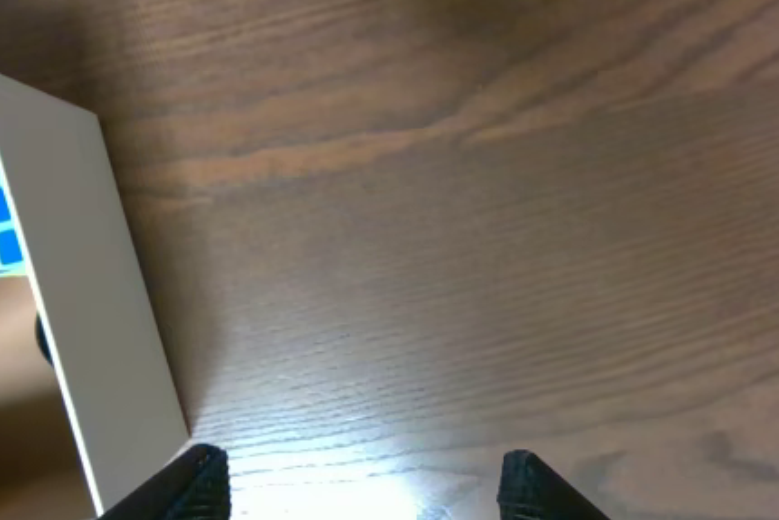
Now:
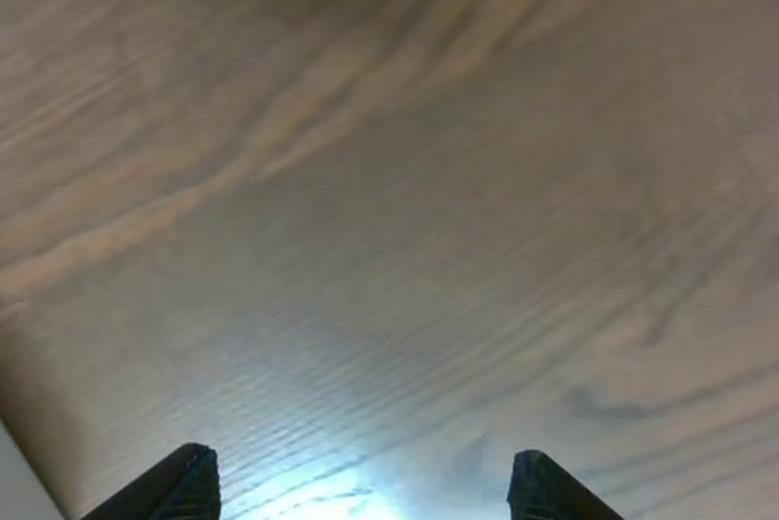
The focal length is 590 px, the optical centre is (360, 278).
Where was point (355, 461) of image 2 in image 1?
[482, 442]
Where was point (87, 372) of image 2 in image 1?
[248, 282]
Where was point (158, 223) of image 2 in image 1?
[360, 157]
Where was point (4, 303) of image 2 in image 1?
[188, 193]
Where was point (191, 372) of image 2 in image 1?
[348, 310]
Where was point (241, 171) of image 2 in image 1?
[456, 129]
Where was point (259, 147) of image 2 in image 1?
[480, 111]
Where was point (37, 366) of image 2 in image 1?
[201, 263]
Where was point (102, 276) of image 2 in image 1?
[290, 193]
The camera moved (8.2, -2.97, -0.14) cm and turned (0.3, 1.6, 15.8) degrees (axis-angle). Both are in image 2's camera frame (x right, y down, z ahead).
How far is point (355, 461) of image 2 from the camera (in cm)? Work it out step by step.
Match in image 1: (482, 442)
Lens distortion: small
Without the rotation = (482, 442) rotated by (-0.3, -1.6, -15.8) degrees = (505, 407)
Shift in x = 505 - 355 = 150 px
Pixels from centre = 505 - 360 = 145 px
Depth = (focal length * move right - pixels from centre * move ahead) / shift = (590 * 8.2 - 145 * (-0.14)) / 150 = (4838 - (-20.3)) / 150 = 4858.3 / 150 = 32.4 cm
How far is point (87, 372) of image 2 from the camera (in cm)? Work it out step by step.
Match in image 1: (248, 282)
Lens distortion: small
Without the rotation = (248, 282) rotated by (-0.3, -1.6, -15.8) degrees = (237, 318)
Shift in x = 237 - 87 = 150 px
Pixels from centre = 237 - 360 = -123 px
Depth = (focal length * move right - pixels from centre * move ahead) / shift = (590 * 8.2 - (-123) * (-0.14)) / 150 = (4838 - 17.22) / 150 = 4820.78 / 150 = 32.1 cm
